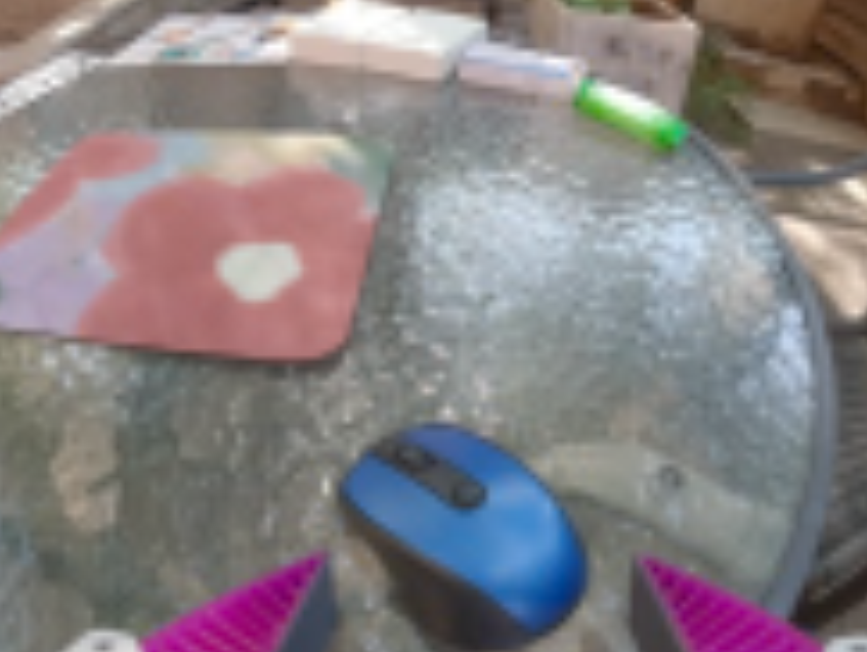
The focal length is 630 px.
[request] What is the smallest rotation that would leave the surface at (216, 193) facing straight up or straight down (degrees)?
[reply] 0 deg
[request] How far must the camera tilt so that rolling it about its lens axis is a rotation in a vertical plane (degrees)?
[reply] 44 deg
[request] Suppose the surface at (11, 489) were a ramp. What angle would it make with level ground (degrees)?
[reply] 0 deg
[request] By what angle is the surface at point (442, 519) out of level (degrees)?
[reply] 10 deg
